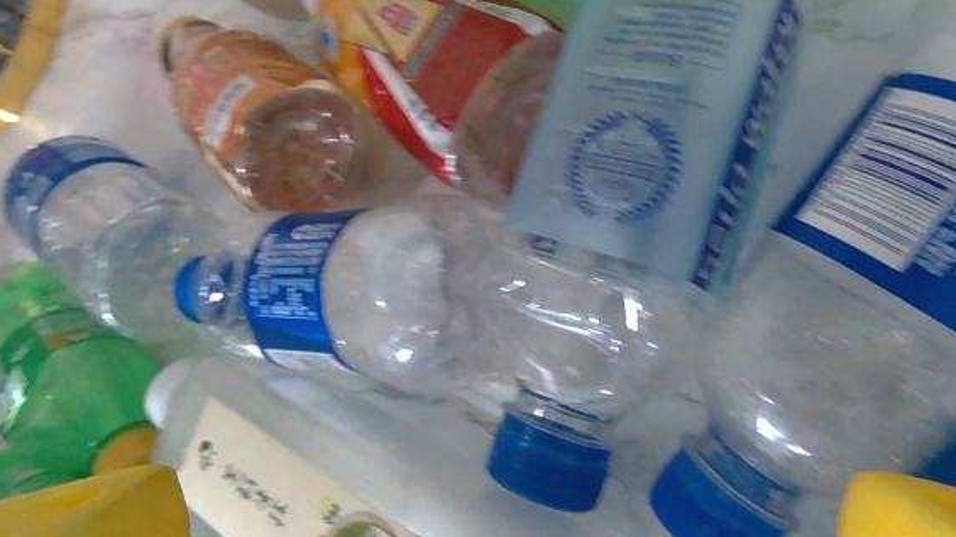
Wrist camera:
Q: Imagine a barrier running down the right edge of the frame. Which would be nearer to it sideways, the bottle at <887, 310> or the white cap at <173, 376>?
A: the bottle
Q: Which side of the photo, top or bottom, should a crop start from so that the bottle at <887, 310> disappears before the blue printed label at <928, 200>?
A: bottom
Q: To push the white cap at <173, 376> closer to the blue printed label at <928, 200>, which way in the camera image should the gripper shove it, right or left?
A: right
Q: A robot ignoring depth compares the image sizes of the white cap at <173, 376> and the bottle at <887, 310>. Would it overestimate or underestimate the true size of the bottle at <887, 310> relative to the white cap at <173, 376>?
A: overestimate
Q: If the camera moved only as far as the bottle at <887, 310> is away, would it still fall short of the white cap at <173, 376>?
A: yes
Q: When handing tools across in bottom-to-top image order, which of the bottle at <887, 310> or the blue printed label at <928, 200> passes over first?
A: the bottle
